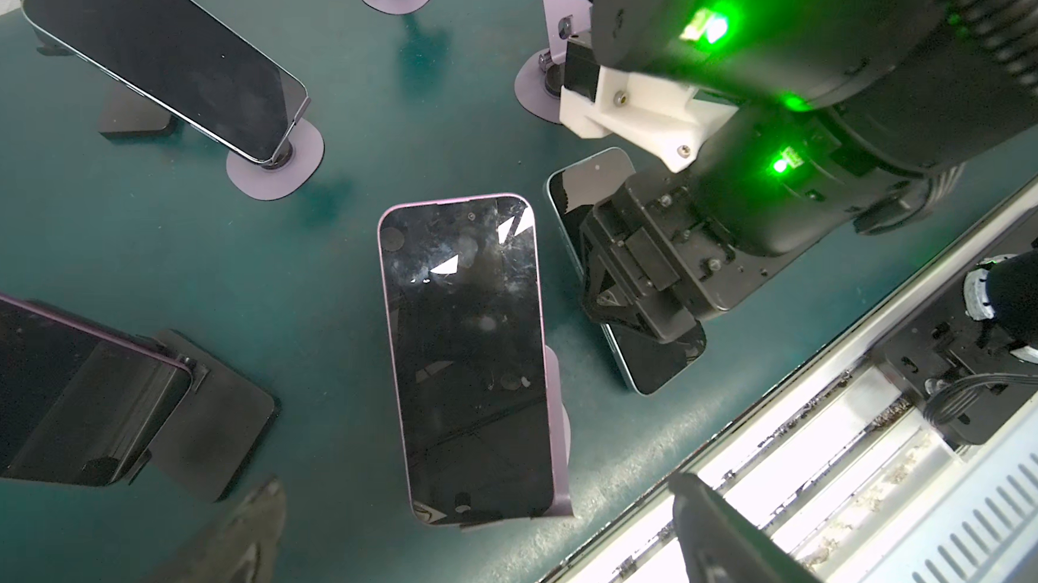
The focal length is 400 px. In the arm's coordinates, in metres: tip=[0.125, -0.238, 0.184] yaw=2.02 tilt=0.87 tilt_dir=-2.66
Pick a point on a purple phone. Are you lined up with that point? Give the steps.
Purple phone: pixel (40, 399)
Spot straight below the gripper: (479, 478)
Offset right in the image ≈ -0.212 m
Offset up in the image ≈ 0.034 m
Image right, in the arm's axes = (cos(yaw), sin(yaw)) = (cos(2.02), sin(2.02)) = (-0.434, 0.901)
Image up, in the arm's axes = (-sin(yaw), cos(yaw)) = (-0.901, -0.434)
Move = offset right · image right + offset up · image up = -0.212 · (-0.434, 0.901) + 0.034 · (-0.901, -0.434) = (0.061, -0.206) m
New position = tip + move = (0.125, -0.238) + (0.061, -0.206) = (0.186, -0.444) m
Distance to move = √(0.061² + (-0.206)²) = 0.215 m
Lined up (within 0.02 m)? 0.215 ≥ 0.02, so no
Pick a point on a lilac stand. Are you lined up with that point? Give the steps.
Lilac stand: pixel (265, 185)
Spot straight below the gripper: (479, 478)
Offset right in the image ≈ -0.186 m
Offset up in the image ≈ 0.212 m
Image right, in the arm's axes = (cos(yaw), sin(yaw)) = (cos(2.02), sin(2.02)) = (-0.434, 0.901)
Image up, in the arm's axes = (-sin(yaw), cos(yaw)) = (-0.901, -0.434)
Move = offset right · image right + offset up · image up = -0.186 · (-0.434, 0.901) + 0.212 · (-0.901, -0.434) = (-0.110, -0.260) m
New position = tip + move = (0.125, -0.238) + (-0.110, -0.260) = (0.015, -0.498) m
Distance to move = √((-0.110)² + (-0.260)²) = 0.282 m
Lined up (within 0.02 m)? 0.282 ≥ 0.02, so no
